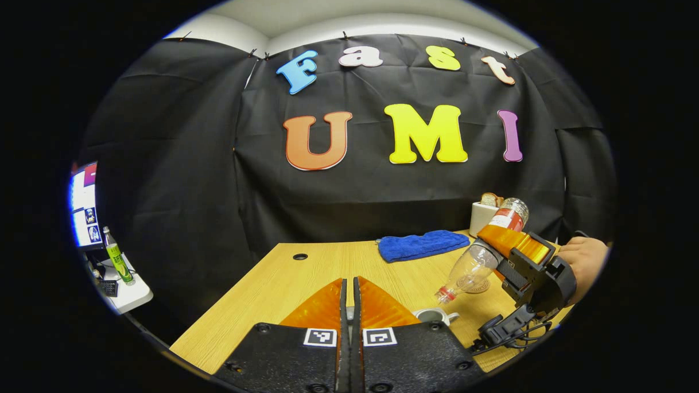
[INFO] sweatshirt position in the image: Not in this picture.
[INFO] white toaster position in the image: 483,217
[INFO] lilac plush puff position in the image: No lilac plush puff in this image.
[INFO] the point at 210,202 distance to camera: 0.616 m.
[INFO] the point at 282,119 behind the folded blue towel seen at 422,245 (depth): 0.223 m.
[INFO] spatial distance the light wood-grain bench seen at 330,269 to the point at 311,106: 0.784 m.
